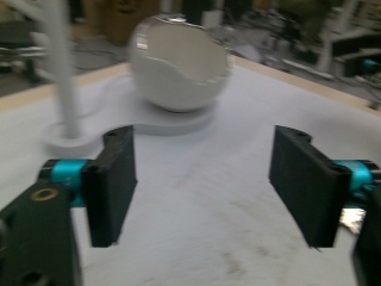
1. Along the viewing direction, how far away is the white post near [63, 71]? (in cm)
23.7 cm
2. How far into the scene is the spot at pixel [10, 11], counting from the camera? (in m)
1.487 m
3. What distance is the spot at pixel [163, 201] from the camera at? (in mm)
244 mm
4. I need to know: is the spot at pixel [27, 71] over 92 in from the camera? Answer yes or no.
no
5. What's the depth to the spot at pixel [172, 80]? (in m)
0.292 m
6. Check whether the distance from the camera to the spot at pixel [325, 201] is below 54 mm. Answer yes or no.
no
